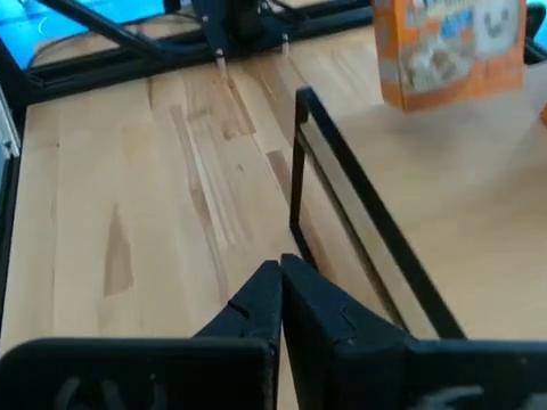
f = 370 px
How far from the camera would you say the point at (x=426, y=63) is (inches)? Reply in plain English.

Looking through the camera, the point at (x=426, y=63) is about 10.0 inches away.

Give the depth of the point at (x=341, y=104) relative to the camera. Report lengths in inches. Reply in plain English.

The point at (x=341, y=104) is at a depth of 20.5 inches.

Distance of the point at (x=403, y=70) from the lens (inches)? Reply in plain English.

The image puts the point at (x=403, y=70) at a depth of 9.9 inches.

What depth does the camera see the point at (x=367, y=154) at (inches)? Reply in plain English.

The image puts the point at (x=367, y=154) at a depth of 10.5 inches.

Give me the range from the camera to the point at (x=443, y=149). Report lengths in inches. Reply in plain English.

The point at (x=443, y=149) lies at roughly 10.5 inches from the camera.

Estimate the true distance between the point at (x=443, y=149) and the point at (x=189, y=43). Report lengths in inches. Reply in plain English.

The point at (x=443, y=149) and the point at (x=189, y=43) sit about 18.9 inches from each other.

